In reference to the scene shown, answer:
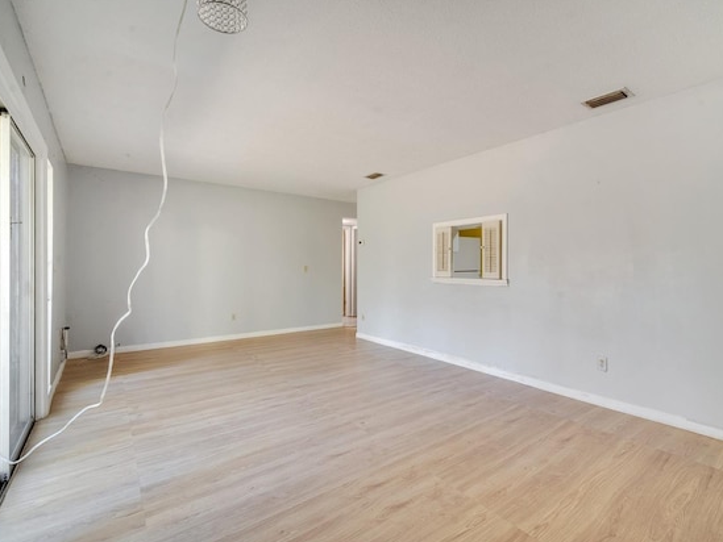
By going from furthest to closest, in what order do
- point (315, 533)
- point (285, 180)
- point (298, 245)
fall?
1. point (298, 245)
2. point (285, 180)
3. point (315, 533)

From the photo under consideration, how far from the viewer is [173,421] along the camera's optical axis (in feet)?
9.32

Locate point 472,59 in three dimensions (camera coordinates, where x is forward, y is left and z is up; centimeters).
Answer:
(227, -73, 137)

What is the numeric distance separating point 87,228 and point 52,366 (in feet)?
7.34

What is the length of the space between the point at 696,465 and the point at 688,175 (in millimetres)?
2012

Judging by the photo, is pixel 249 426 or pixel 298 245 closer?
pixel 249 426

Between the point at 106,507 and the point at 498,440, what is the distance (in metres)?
2.31

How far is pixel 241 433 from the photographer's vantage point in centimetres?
261

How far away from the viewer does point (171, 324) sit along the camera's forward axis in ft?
18.3

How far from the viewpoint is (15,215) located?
253 cm

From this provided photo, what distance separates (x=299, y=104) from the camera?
299cm

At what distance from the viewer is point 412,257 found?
16.7 ft

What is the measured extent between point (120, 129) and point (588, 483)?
476 centimetres

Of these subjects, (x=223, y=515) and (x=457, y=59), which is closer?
(x=223, y=515)

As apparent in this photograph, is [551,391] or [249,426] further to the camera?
[551,391]

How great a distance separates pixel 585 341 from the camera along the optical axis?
3.13m

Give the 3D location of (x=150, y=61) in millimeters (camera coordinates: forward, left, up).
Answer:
(2423, 1376, 1382)

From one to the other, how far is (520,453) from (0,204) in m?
3.45

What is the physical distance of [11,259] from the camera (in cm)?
239

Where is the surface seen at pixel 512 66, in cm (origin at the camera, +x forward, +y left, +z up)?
(232, -102, 137)

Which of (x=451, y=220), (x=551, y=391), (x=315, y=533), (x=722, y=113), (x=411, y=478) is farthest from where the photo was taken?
(x=451, y=220)

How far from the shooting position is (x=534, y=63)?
7.48 ft

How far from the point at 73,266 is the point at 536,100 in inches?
228
